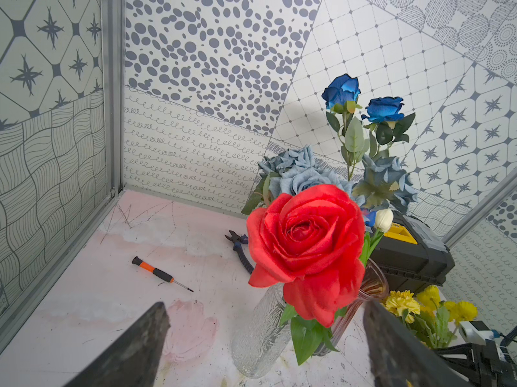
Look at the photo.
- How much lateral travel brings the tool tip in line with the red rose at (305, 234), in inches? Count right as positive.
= 1.0
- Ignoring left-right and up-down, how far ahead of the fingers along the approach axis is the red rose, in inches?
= 2.0
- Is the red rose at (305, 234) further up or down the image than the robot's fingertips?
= up
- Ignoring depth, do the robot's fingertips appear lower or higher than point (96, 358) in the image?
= higher
